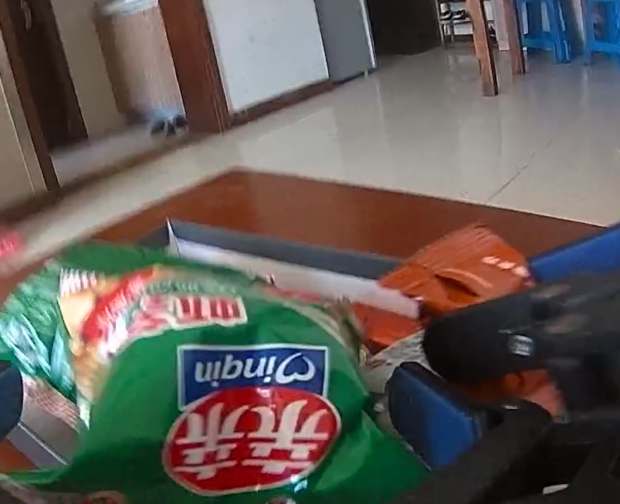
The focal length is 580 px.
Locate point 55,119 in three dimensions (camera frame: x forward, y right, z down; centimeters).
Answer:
(334.2, -159.4, -84.9)

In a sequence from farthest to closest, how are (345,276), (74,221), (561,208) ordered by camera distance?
1. (74,221)
2. (561,208)
3. (345,276)

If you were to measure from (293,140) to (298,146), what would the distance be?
0.419ft

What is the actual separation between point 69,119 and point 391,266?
3.603 m

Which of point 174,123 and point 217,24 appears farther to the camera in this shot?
point 174,123

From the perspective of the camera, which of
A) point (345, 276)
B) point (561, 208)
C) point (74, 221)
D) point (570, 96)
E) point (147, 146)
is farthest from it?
point (147, 146)

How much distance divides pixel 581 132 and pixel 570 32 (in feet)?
5.848

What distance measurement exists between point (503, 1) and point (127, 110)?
2447mm

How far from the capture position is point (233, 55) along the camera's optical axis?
2.793m

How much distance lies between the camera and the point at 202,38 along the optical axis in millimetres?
2635

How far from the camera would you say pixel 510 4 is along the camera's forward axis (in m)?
2.869

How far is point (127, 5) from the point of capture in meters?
3.066

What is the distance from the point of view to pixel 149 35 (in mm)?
3050

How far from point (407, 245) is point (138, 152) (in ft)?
8.562

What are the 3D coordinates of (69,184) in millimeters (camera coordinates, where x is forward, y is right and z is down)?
(2365, -1050, -299)

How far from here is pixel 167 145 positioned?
2.750 metres

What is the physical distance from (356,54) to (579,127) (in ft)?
6.165

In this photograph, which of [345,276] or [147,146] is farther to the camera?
[147,146]

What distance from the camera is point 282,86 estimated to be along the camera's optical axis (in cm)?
306.8

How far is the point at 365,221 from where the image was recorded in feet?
1.387

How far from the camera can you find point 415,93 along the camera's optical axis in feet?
9.480

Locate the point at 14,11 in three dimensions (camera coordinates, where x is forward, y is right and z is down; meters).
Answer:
(3.002, -1.780, -1.498)

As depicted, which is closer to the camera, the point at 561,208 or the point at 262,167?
the point at 561,208
